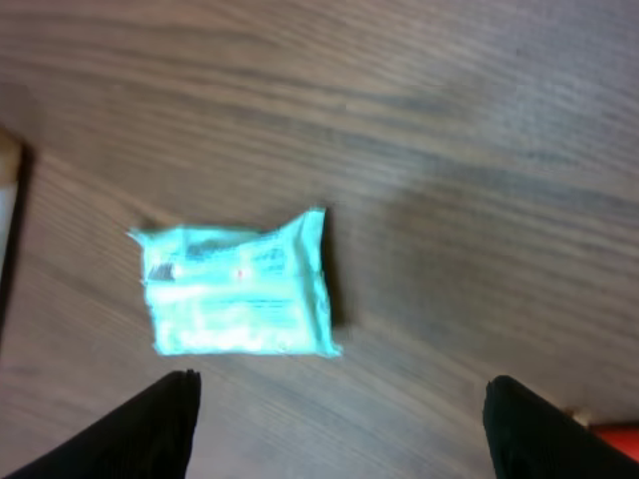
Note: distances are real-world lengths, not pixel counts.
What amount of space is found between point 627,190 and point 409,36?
0.433 ft

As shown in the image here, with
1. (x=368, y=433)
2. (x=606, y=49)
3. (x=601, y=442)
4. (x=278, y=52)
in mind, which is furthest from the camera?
(x=368, y=433)

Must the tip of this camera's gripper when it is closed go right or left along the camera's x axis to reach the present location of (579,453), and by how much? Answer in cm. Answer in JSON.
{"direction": "right", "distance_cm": 3.2}

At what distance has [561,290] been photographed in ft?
0.72

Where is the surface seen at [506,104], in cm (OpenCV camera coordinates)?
(9.3, -6.7, 20.9)

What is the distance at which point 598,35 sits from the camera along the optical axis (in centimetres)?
19.2

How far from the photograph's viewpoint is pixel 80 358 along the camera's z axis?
32.3 cm

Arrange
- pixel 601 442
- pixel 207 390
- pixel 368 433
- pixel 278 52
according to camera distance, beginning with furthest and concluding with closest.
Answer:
pixel 207 390 → pixel 368 433 → pixel 278 52 → pixel 601 442

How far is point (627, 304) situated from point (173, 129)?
269 millimetres

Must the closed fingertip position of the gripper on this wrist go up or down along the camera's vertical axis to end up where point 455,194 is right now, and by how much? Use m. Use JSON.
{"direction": "up", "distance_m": 0.058}

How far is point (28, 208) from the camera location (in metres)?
0.31

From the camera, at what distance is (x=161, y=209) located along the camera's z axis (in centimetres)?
27.8

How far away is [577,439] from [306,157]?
202 mm

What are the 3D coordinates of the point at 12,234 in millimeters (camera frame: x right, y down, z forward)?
(-218, -3, 317)

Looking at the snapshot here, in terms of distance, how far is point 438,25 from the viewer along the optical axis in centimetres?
21.1

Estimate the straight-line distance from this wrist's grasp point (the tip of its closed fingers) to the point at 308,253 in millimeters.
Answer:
143

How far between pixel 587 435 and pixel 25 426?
418 mm

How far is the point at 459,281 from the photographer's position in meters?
0.23

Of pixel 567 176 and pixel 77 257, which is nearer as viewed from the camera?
pixel 567 176

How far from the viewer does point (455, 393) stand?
0.25m

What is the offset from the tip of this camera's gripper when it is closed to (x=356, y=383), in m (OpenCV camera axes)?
(0.018, 0.054, 0.169)

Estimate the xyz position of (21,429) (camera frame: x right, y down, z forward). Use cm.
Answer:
(-23.8, 15.2, 35.7)

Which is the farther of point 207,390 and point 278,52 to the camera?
point 207,390

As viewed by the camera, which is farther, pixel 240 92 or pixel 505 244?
pixel 240 92

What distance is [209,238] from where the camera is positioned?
0.26 metres

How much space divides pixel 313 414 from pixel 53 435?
221 millimetres

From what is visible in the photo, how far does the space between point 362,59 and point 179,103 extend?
112 millimetres
